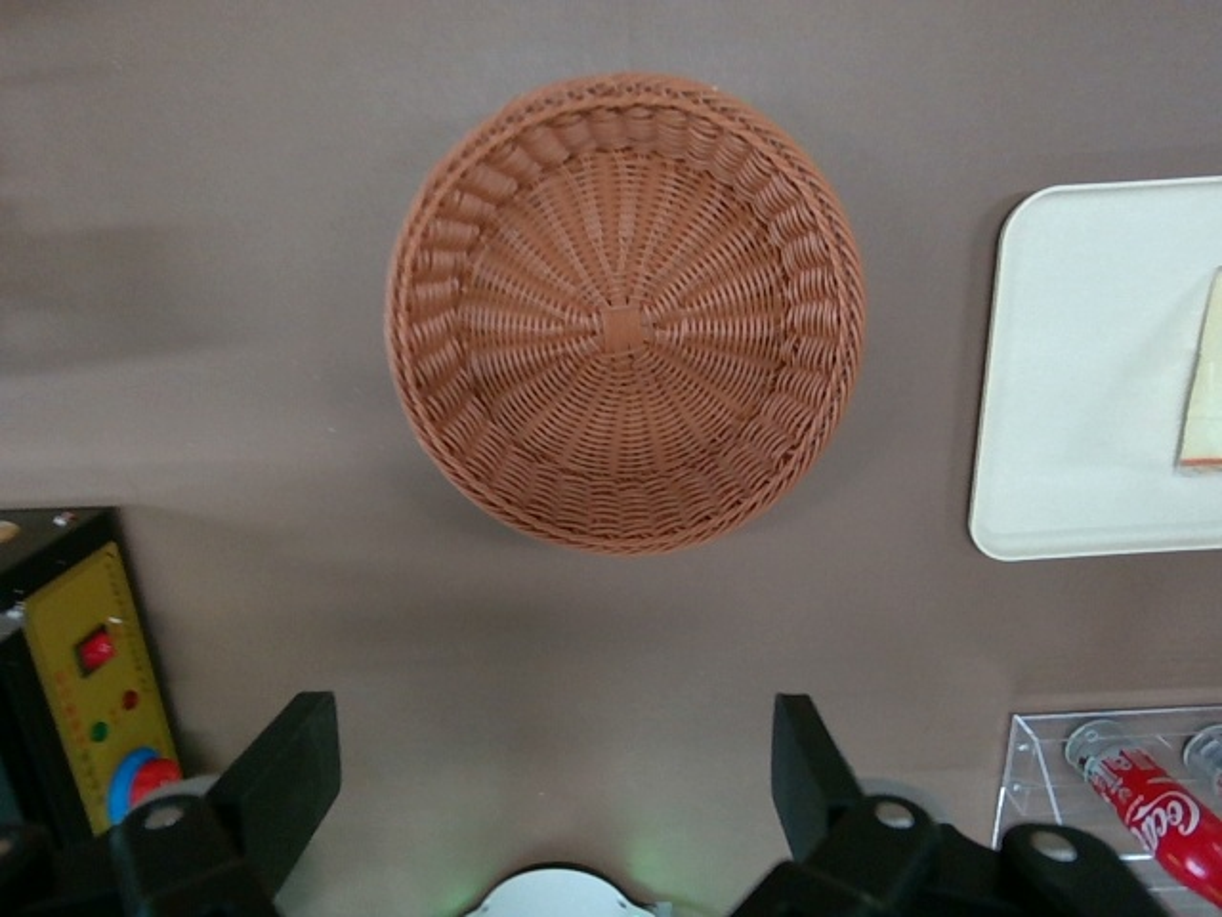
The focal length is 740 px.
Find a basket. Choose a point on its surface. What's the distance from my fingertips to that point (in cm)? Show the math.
Where the fingertips would meet: at (561, 705), depth ≈ 16.3 cm
Basket: at (625, 310), depth ≈ 49.4 cm
Ahead = object depth − fingertip depth = 49.4 − 16.3 = 33.1 cm
Right of the fingertips ≈ 1.8 cm
Down from the fingertips ≈ -15.8 cm
Total distance = √(ahead² + right² + down²) = √(33.1² + 1.8² + (-15.8)²) = 36.7 cm
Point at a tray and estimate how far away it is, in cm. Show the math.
Position in the image: (1104, 266)
Edge pixels: (1095, 186), (1095, 554)
Apparent size = 554 − 186 = 368 px
Physical size ≈ 26.8 cm
Distance = focal length × physical size / apparent size = 740 × 26.8 / 368 = 53.9 cm
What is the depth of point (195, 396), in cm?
51.9
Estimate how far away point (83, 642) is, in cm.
50.2
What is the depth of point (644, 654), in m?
0.593
